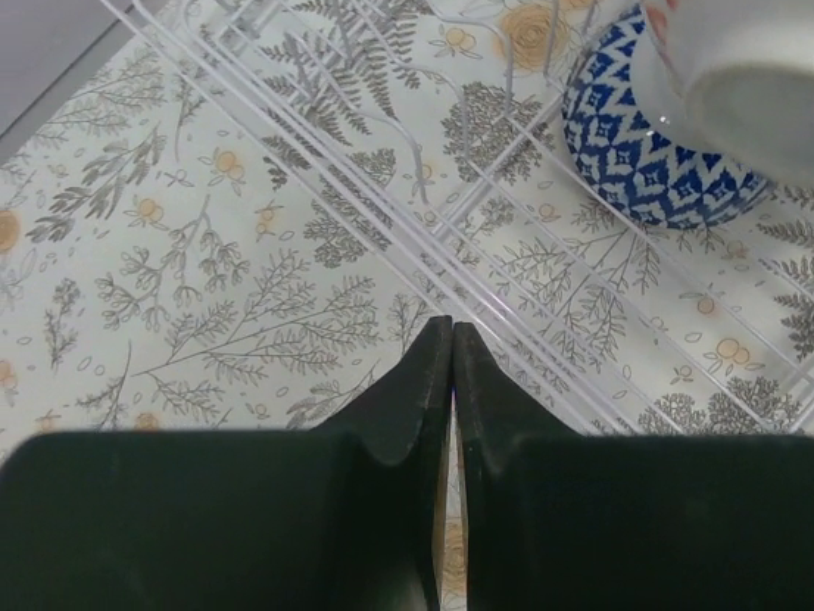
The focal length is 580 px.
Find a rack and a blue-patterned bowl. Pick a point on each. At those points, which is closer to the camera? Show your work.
Rack: at (573, 301), depth ~ 30.9 cm
Blue-patterned bowl: at (661, 183), depth ~ 25.2 cm
Depths: 25.2 < 30.9
Closer: blue-patterned bowl
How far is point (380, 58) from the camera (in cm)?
33.8
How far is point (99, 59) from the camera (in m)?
0.368
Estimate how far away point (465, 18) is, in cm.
33.0
